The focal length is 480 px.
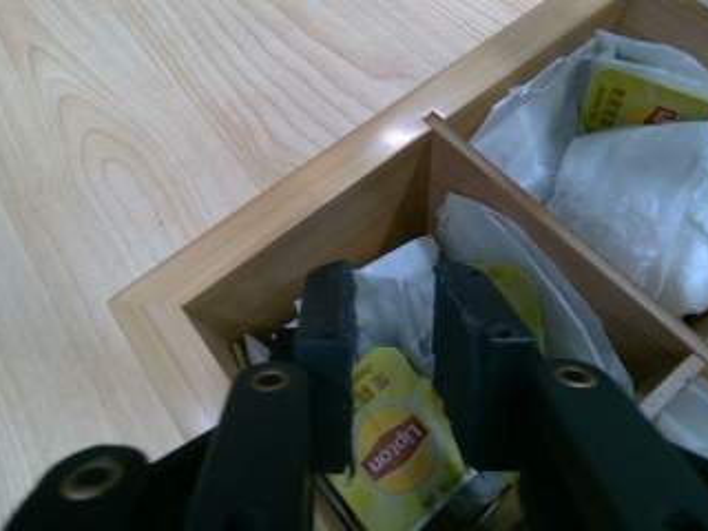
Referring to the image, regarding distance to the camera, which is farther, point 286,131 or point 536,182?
point 286,131

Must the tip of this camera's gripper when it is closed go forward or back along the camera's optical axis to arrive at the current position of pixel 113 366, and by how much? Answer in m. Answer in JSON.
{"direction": "forward", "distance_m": 0.058}

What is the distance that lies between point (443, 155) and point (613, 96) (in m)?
0.048

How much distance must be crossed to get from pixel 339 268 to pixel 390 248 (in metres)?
0.033

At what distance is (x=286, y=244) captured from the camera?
102 millimetres

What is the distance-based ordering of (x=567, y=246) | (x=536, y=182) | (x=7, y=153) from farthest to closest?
(x=7, y=153) → (x=536, y=182) → (x=567, y=246)

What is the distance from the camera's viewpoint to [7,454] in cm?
16.1

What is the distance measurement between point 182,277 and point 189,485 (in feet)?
0.154

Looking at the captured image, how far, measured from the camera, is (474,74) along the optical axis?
11.2cm

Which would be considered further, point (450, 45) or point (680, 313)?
point (450, 45)

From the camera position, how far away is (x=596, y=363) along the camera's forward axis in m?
0.095

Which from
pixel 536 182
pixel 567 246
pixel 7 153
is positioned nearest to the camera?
pixel 567 246

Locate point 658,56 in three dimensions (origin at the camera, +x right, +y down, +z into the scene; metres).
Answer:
(0.073, -0.050, 0.115)

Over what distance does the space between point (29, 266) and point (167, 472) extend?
174 mm

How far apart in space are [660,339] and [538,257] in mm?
26

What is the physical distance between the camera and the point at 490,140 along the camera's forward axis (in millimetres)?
120

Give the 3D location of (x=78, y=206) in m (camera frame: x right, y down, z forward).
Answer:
(-0.117, -0.025, 0.202)

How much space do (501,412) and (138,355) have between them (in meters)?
0.067

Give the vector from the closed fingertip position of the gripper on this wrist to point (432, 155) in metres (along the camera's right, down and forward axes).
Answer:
(0.010, -0.032, 0.001)

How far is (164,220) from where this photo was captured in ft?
0.639

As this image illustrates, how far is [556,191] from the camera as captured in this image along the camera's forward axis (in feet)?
0.413

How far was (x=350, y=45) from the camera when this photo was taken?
227mm

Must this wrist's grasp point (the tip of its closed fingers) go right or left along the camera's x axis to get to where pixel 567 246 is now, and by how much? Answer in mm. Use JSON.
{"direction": "right", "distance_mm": 34}

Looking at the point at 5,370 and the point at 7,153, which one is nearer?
the point at 5,370

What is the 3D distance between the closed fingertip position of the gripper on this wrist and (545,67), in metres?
0.067

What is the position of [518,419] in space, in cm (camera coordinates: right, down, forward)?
(2.4, 2.2, 6.9)

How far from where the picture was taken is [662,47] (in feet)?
0.375
